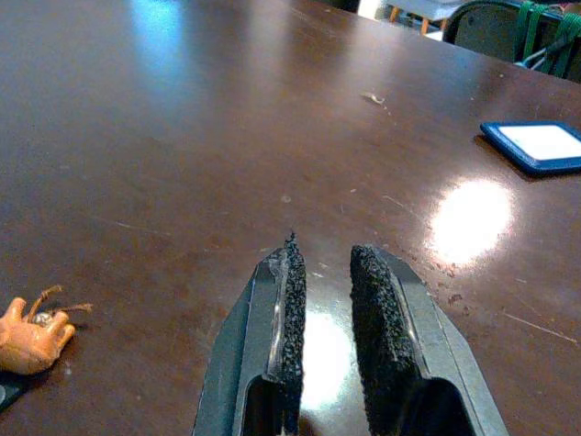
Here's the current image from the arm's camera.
range to the surface at (472,18) (cm): 79.7
viewer distance to the surface at (523,333) (cm): 15.3
the surface at (125,238) camera range (cm): 17.1
viewer distance to the surface at (493,210) (cm): 22.9
the surface at (233,164) depth (cm): 23.1
